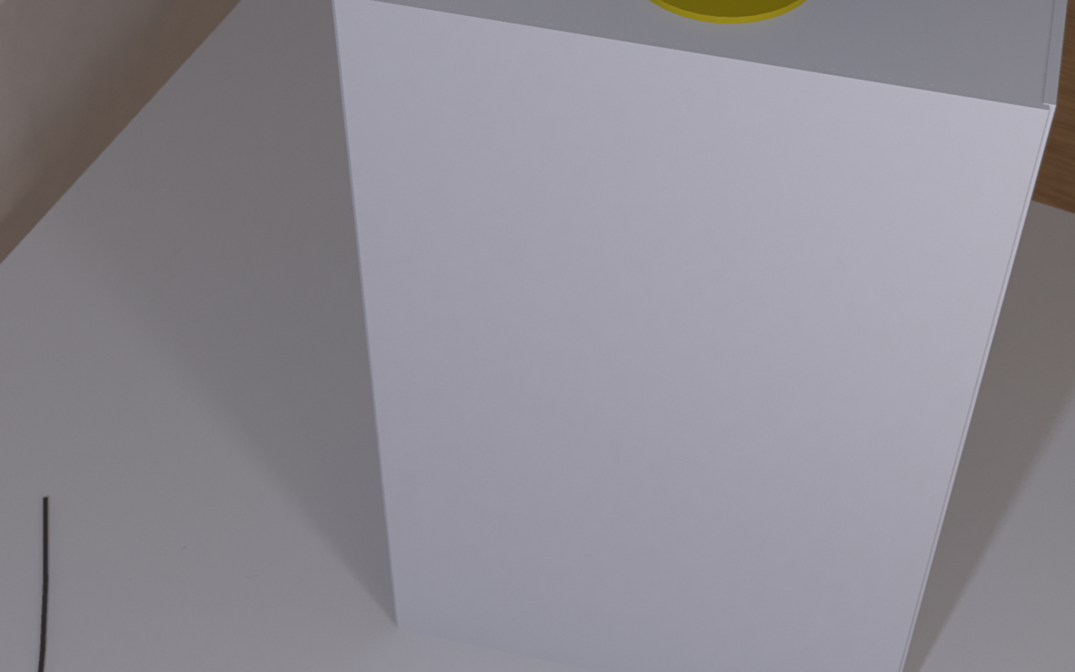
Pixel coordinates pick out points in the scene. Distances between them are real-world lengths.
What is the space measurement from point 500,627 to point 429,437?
195mm

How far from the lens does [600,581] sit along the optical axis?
1199mm

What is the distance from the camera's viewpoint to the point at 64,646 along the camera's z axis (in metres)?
1.293

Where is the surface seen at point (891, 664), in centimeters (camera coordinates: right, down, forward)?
(21.8, 20.3, 118.8)

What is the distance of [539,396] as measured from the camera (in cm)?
107.7

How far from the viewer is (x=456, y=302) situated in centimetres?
103.4

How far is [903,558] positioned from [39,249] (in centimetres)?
76.9

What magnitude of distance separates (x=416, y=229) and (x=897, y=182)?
254 millimetres

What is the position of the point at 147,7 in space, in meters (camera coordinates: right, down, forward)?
(-0.345, -0.290, 1.702)

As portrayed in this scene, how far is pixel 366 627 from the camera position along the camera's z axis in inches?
51.27

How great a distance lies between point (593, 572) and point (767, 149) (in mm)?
384

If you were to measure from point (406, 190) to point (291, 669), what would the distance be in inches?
17.08

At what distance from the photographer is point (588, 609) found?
1.226m

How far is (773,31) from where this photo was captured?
875 mm

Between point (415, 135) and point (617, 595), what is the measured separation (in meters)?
0.383

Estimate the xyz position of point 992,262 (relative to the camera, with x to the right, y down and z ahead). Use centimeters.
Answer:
(21.6, -3.5, 91.6)

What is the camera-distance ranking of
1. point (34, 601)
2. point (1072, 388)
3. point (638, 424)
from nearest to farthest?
point (638, 424)
point (34, 601)
point (1072, 388)

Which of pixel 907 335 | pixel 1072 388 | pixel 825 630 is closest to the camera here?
pixel 907 335

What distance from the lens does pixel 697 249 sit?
959mm

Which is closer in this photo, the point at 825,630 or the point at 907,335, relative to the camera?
the point at 907,335

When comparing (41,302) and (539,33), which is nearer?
(539,33)

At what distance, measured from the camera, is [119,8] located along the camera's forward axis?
166.2 cm
